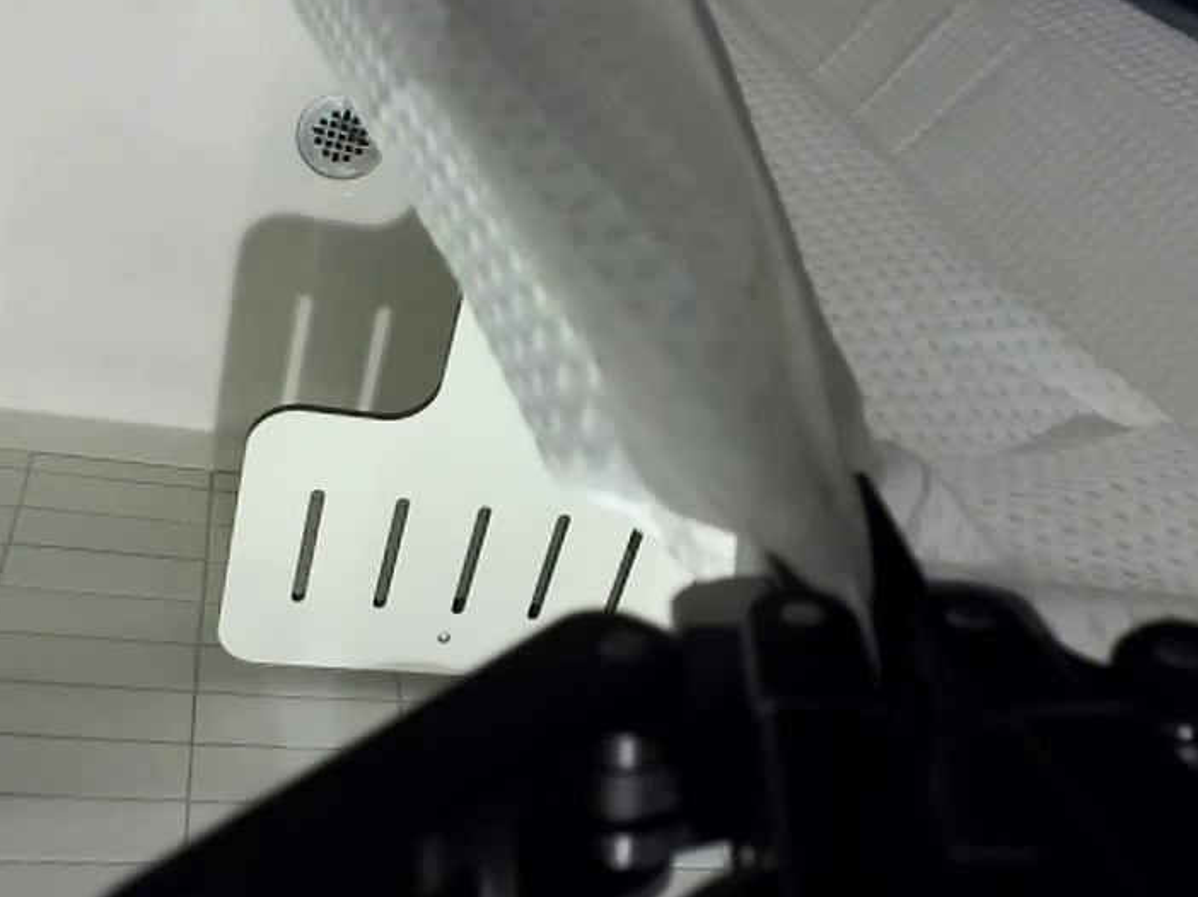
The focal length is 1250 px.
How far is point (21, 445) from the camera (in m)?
1.68
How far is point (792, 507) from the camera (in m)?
0.15
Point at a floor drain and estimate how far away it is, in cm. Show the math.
Position in the image: (340, 152)
Opposite edges: (312, 106), (355, 177)
Apparent size = sqrt((355 - 312)**2 + (177 - 106)**2) = 83 px
True size ~ 10.4 cm
Depth = focal length * true size / apparent size = 1250 * 10.4 / 83 = 156.6 cm
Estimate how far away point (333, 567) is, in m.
1.35
